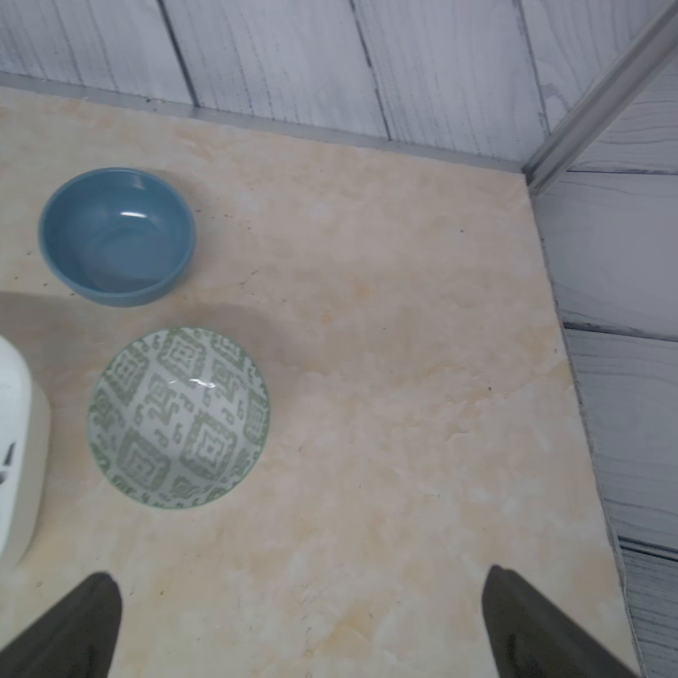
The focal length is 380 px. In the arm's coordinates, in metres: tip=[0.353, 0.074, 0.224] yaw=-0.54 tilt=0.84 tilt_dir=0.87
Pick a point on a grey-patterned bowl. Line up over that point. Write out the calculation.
Grey-patterned bowl: pixel (181, 399)
Going straight down, the gripper lands at: (261, 531)
Gap right in the picture ≈ -0.070 m
Gap up in the picture ≈ 0.089 m
Picture right, in the arm's axes = (cos(yaw), sin(yaw)) = (cos(-0.54), sin(-0.54)) = (0.858, -0.514)
Picture up, in the arm's axes = (-sin(yaw), cos(yaw)) = (0.514, 0.858)
Move = gap right * picture right + gap up * picture up = -0.070 * (0.858, -0.514) + 0.089 * (0.514, 0.858) = (-0.014, 0.112) m
Goal = tip + move = (0.353, 0.074) + (-0.014, 0.112) = (0.339, 0.186) m
Length of the move = sqrt((-0.014)^2 + 0.112^2) = 0.113 m
Lined up already (within 0.02 m)? 0.113 >= 0.02, so no
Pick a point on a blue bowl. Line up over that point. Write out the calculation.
Blue bowl: pixel (116, 220)
Going straight down, the gripper lands at: (261, 531)
Gap right in the picture ≈ -0.145 m
Gap up in the picture ≈ 0.242 m
Picture right, in the arm's axes = (cos(yaw), sin(yaw)) = (cos(-0.54), sin(-0.54)) = (0.858, -0.514)
Picture up, in the arm's axes = (-sin(yaw), cos(yaw)) = (0.514, 0.858)
Move = gap right * picture right + gap up * picture up = -0.145 * (0.858, -0.514) + 0.242 * (0.514, 0.858) = (0.000, 0.282) m
Goal = tip + move = (0.353, 0.074) + (0.000, 0.282) = (0.353, 0.356) m
Length of the move = sqrt(0.000^2 + 0.282^2) = 0.282 m
Lined up already (within 0.02 m)? 0.282 >= 0.02, so no
